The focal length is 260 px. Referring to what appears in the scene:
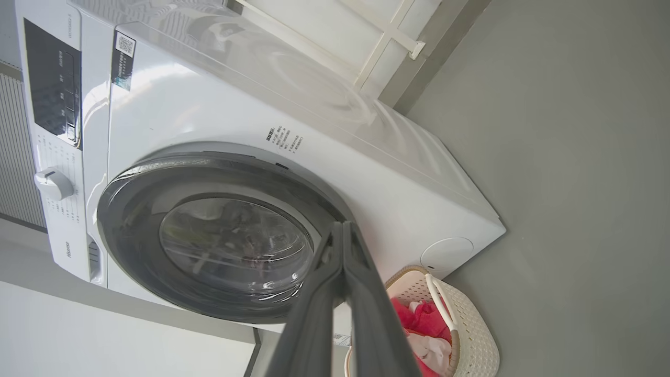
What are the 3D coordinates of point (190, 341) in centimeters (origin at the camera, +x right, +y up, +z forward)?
(-81.1, -86.6, 140.9)

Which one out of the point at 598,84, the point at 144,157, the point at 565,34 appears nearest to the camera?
the point at 144,157

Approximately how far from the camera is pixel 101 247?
0.470 metres

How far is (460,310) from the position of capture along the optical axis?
40.3 centimetres

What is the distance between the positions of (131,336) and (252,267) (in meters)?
1.326

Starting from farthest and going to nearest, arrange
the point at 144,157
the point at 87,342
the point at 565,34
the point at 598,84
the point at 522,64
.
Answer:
the point at 87,342 → the point at 522,64 → the point at 565,34 → the point at 598,84 → the point at 144,157

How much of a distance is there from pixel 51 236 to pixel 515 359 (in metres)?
0.857

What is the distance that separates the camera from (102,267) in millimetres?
503

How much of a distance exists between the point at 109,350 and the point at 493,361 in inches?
70.81

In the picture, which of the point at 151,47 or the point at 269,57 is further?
the point at 269,57

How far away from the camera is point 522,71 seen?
586 millimetres

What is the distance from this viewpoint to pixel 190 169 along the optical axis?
33.0 centimetres

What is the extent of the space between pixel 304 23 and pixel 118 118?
0.791m

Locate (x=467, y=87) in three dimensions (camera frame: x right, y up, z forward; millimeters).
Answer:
(391, 297, 739)

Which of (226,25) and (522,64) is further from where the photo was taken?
(522,64)

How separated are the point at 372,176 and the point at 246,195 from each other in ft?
0.602

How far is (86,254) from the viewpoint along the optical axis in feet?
1.597

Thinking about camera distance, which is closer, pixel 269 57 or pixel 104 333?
pixel 269 57

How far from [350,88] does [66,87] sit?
1.609ft

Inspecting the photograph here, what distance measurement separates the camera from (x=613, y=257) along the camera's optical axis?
32.4 cm

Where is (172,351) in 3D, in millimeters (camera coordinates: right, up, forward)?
(-902, -915, 1388)

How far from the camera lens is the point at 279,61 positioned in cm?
46.1

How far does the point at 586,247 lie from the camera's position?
35.8 cm
